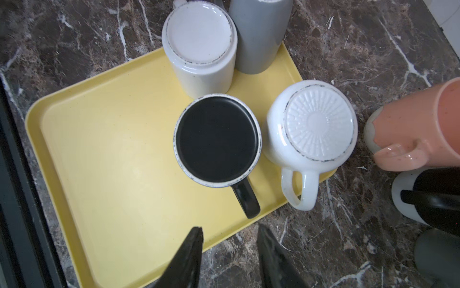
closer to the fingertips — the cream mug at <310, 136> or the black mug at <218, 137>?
The black mug

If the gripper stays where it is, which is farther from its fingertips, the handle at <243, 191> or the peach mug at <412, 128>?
The peach mug

